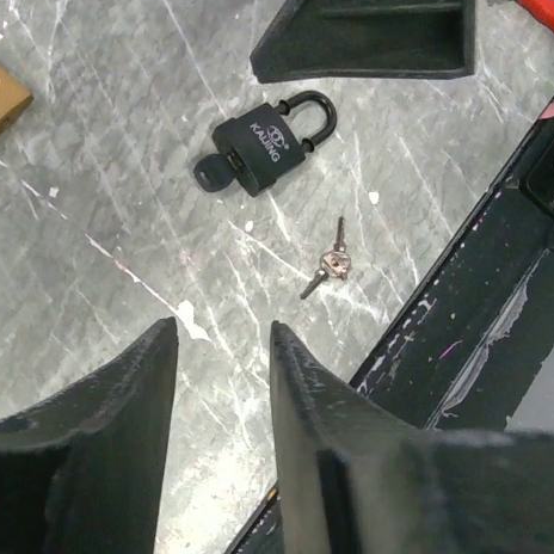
1. Is the black metal padlock narrow enough to fit between fingers with a 20 mm opening? Return a boolean.
False
2. To bring the key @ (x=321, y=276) over to the black metal padlock, does the robot need to move it down or up in the image?
Up
